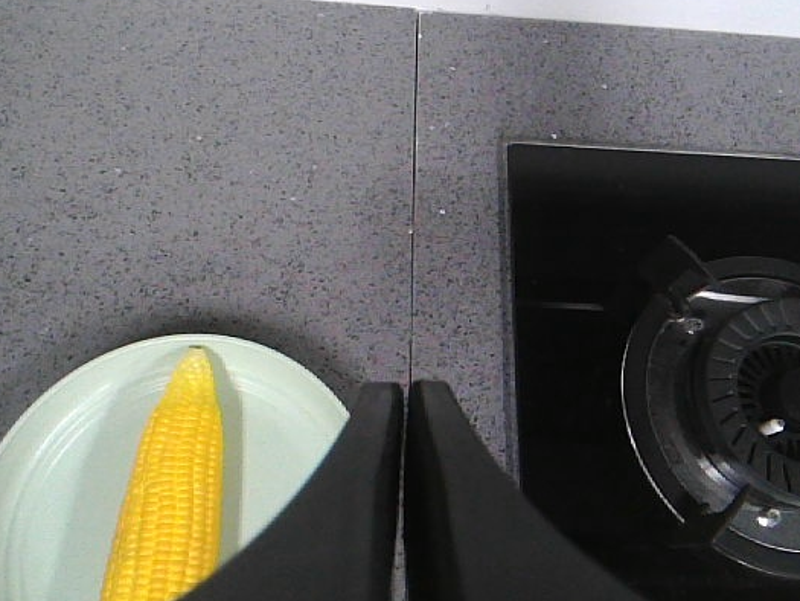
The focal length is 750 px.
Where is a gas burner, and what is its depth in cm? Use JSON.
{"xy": [759, 372], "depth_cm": 40.8}
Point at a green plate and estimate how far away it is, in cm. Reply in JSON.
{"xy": [40, 520], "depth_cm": 36.6}
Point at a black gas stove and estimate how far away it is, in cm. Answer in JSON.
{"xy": [704, 296], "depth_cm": 43.5}
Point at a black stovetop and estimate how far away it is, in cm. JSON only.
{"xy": [593, 208], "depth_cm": 47.2}
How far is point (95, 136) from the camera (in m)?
0.46
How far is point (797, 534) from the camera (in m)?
0.39
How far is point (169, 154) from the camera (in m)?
0.46
